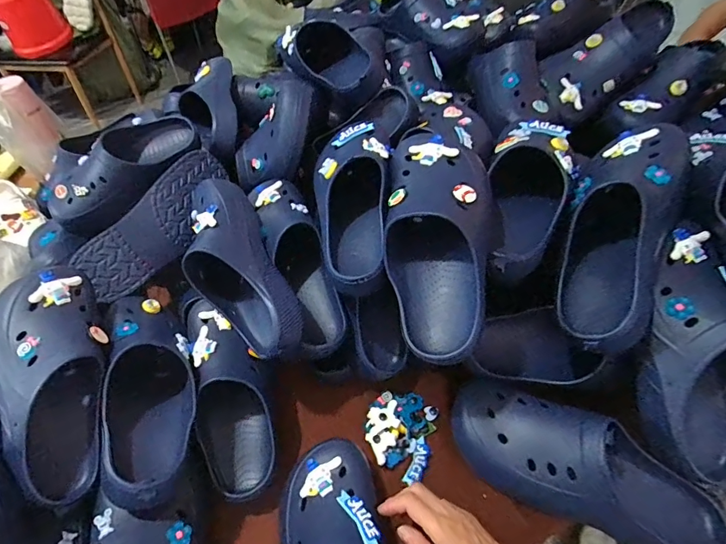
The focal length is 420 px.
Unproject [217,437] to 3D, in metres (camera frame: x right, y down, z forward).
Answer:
(-0.188, 0.211, 0.518)

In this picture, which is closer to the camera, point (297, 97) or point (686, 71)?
point (297, 97)

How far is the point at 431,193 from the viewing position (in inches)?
19.69

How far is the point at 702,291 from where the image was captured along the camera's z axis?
1.765 ft

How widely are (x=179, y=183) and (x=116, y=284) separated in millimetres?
183

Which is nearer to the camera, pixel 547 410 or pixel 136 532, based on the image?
pixel 136 532

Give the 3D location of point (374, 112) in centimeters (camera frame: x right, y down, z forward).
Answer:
(1.7, -28.1, 74.6)

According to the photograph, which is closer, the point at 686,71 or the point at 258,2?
the point at 686,71

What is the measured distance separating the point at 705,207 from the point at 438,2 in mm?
632

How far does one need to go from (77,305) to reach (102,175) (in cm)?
24.5

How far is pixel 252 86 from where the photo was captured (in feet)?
2.599

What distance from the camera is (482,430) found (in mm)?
543

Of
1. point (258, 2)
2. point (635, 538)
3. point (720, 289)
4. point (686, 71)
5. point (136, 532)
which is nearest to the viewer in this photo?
point (136, 532)

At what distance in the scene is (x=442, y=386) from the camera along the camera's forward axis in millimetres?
633

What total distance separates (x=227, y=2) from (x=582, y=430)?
165.4cm

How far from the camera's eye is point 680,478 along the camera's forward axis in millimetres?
523

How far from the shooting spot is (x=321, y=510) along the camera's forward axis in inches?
18.13

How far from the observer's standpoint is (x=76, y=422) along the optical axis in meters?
0.442

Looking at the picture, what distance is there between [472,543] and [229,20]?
66.22 inches

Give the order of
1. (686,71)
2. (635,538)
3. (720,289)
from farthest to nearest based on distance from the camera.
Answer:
(686,71) → (720,289) → (635,538)

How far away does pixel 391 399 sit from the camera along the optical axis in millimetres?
608

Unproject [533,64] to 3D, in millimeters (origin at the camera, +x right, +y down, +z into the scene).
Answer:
(301, -373, 797)

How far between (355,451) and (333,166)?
1.199 feet
